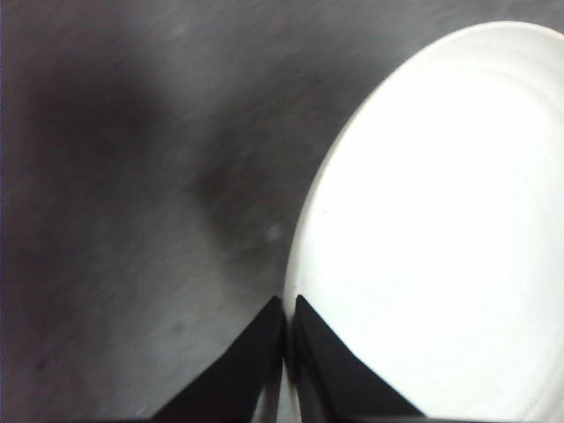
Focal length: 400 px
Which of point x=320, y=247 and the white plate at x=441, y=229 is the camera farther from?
the white plate at x=441, y=229

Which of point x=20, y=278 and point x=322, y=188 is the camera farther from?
point x=20, y=278

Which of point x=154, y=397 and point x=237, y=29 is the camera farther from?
point x=237, y=29

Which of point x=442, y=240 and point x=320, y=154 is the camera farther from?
point x=320, y=154

